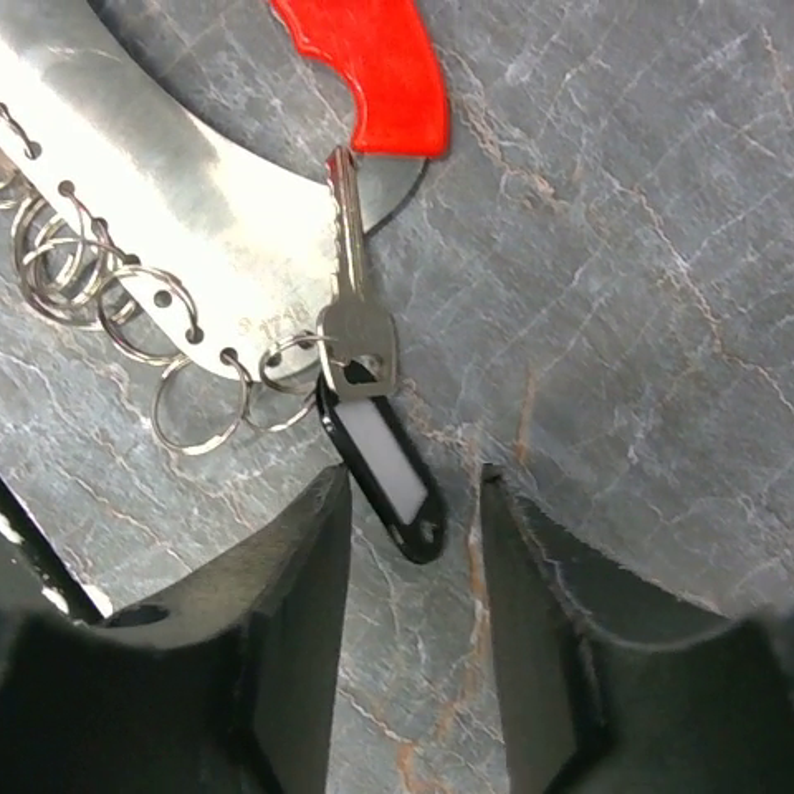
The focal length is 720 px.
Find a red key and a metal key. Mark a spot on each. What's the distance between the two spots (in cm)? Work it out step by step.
Red key: pixel (394, 48), depth ≈ 14.9 cm
Metal key: pixel (356, 326), depth ≈ 15.3 cm
Offset in the image plane ≈ 5.8 cm
Depth offset = 15.3 − 14.9 = 0.4 cm
Straight-line distance = √(offset in the image plane² + depth offset²) = √(5.8² + 0.4²) = 5.8 cm
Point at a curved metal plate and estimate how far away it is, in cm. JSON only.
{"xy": [219, 215], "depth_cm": 15.6}
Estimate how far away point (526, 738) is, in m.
0.090
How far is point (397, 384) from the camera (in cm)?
16.2
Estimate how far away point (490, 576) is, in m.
0.135
